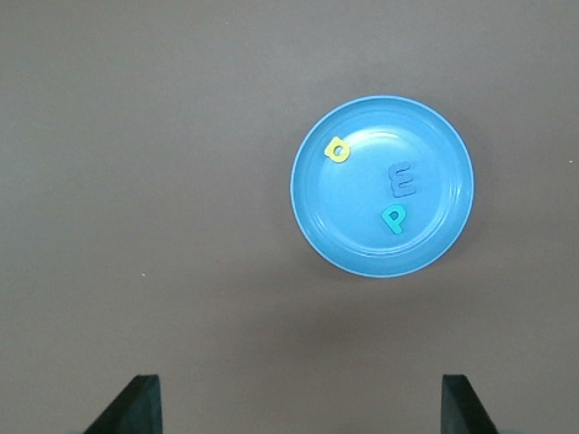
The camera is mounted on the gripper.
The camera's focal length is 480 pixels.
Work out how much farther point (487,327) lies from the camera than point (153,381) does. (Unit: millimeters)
approx. 387 mm
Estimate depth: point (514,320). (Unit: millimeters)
approx. 534 mm
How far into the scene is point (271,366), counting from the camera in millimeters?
approx. 575 mm
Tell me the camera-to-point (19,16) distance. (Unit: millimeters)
approx. 551 mm
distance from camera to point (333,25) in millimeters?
approx. 512 mm
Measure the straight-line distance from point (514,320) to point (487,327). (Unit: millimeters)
approx. 32 mm
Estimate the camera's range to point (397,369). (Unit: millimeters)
approx. 558 mm
